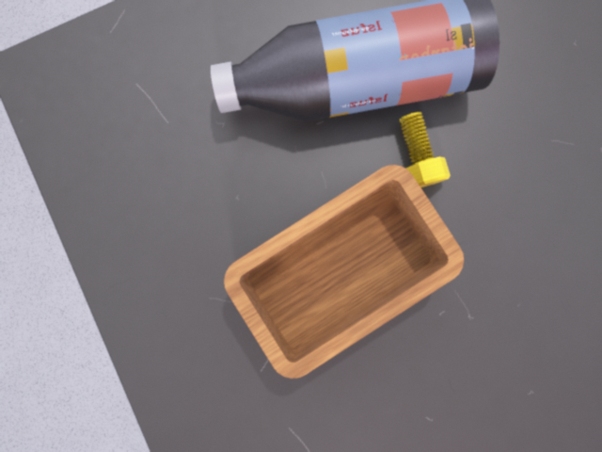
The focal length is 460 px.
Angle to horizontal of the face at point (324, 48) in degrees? 3°.
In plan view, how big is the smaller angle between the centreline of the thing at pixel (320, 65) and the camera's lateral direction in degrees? 10°.
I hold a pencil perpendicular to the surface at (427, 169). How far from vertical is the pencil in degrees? 0°.
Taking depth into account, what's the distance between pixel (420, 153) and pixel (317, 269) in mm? 104 mm.
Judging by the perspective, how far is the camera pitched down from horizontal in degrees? 86°.
